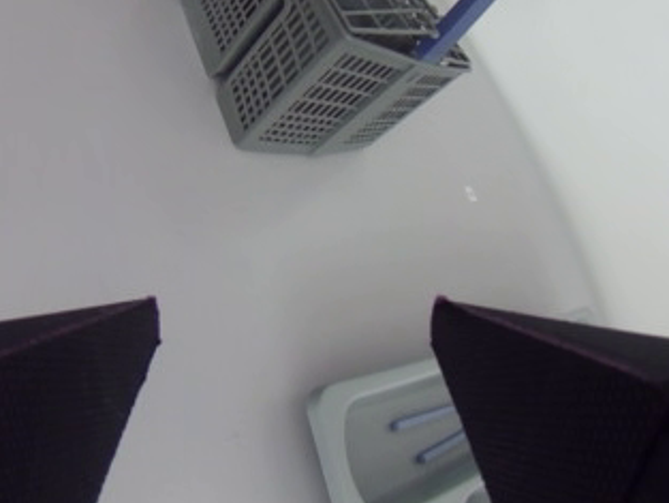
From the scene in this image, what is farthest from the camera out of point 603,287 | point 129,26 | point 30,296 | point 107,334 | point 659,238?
point 603,287

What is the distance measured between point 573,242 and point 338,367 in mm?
530

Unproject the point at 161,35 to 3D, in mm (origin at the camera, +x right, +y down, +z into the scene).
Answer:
(-127, -156, 315)

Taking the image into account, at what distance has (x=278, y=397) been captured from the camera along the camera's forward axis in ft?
0.865

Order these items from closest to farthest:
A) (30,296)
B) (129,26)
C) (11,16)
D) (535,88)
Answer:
(30,296)
(11,16)
(129,26)
(535,88)

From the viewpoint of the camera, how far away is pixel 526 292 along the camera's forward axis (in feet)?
1.668

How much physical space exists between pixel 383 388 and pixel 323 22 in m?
0.204

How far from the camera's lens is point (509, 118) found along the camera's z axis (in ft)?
2.374

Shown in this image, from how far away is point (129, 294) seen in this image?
0.231 m

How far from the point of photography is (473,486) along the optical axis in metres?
0.268

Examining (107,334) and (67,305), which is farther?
(67,305)

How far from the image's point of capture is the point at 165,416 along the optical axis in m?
0.217

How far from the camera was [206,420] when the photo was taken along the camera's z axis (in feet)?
0.756

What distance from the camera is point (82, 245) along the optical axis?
0.222m

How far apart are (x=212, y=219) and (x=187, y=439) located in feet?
0.425

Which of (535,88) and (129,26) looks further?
(535,88)

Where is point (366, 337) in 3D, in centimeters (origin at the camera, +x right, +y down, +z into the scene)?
(2.2, 5.8, 32.5)

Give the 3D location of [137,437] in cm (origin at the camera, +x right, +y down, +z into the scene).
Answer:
(-8.9, 9.0, 20.4)

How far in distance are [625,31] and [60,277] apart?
77.4 centimetres

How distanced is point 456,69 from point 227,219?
0.189 metres

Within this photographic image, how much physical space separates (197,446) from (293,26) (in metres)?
0.235

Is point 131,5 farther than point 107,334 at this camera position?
Yes

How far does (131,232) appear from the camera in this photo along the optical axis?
24.5 centimetres
